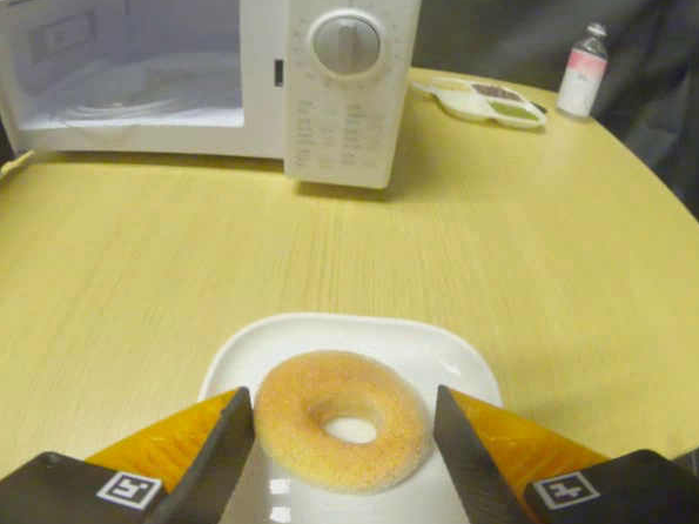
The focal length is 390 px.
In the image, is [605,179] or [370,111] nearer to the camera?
[370,111]

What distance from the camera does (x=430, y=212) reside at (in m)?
0.29

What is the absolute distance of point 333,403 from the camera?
152 mm

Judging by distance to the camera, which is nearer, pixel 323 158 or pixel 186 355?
pixel 186 355

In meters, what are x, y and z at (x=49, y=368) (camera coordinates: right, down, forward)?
(-0.177, 0.076, 0.162)

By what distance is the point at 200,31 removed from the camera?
1.006 ft

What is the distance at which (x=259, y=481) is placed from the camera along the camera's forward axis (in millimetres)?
137

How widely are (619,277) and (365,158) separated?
0.767ft

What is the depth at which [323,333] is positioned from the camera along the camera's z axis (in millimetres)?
198

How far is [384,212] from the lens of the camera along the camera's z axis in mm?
286

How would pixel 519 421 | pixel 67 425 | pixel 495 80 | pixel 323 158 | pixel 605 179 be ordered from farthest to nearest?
pixel 495 80 > pixel 605 179 > pixel 323 158 > pixel 67 425 > pixel 519 421

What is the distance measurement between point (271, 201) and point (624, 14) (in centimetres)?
79.0

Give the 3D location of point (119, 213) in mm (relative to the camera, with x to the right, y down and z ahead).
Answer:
(-188, -42, 263)

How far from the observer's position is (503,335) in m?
0.21

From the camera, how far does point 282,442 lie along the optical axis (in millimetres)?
131

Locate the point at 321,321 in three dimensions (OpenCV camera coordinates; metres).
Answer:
(-0.015, 0.037, 0.201)

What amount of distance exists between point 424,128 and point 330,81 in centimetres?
22.0

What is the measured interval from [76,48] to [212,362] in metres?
0.41

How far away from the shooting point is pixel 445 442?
5.13 inches

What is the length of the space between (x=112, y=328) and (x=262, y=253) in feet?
0.37

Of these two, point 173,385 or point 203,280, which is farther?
point 203,280

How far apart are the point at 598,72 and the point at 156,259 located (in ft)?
2.16

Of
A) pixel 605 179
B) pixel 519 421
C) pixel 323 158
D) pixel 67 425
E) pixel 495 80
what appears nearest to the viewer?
pixel 519 421
